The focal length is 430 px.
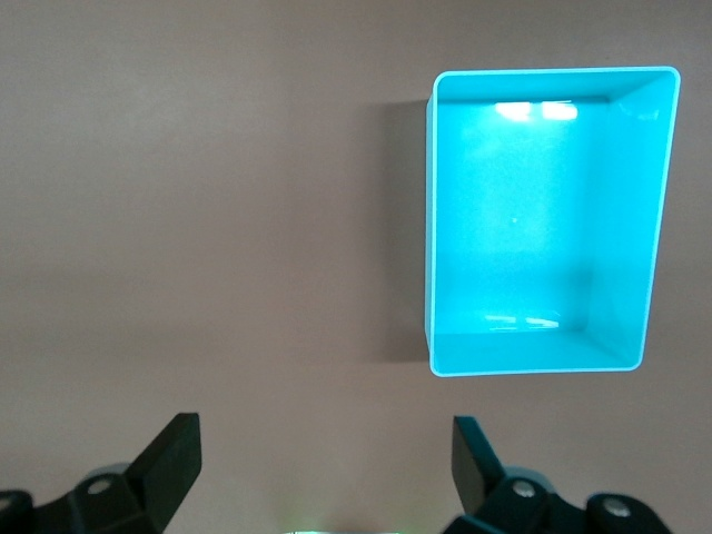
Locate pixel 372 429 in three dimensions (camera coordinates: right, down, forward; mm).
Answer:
(19, 231, 614)

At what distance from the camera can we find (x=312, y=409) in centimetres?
60.6

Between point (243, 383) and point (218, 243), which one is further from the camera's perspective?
point (243, 383)

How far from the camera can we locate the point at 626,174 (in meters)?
0.490

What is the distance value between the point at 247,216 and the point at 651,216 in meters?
0.461

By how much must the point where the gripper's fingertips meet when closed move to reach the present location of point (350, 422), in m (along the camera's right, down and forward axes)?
(0.000, 0.158, 0.447)

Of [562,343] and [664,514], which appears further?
[664,514]

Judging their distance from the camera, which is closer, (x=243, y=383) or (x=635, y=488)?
(x=243, y=383)

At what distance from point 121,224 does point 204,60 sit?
0.227 m

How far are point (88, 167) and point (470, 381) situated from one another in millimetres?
569

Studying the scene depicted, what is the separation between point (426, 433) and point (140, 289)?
0.440 m

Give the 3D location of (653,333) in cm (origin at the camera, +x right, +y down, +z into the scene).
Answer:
(40.3, 8.8, 58.2)

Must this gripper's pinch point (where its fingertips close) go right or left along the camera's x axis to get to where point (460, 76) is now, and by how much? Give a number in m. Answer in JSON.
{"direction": "right", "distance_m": 0.110}

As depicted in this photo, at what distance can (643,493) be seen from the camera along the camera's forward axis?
63.9 cm

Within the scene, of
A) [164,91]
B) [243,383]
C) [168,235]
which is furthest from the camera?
[243,383]

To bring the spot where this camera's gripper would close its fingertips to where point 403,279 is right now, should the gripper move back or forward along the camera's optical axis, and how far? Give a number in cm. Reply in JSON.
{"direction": "forward", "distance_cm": 40.1}

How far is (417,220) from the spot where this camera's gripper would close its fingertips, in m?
0.411

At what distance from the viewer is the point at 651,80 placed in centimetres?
44.0

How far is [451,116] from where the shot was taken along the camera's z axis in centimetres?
51.9

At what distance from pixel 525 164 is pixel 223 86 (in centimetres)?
37.9

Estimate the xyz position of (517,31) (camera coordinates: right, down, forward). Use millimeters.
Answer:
(186, -277, 498)

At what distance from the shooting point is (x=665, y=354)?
0.589 m

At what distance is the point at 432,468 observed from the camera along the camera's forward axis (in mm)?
629

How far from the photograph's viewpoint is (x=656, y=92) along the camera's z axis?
1.442 ft

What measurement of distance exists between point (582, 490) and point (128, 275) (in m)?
0.718

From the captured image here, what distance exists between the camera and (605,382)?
23.57 inches

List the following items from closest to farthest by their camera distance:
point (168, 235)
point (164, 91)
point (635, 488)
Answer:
point (164, 91)
point (168, 235)
point (635, 488)
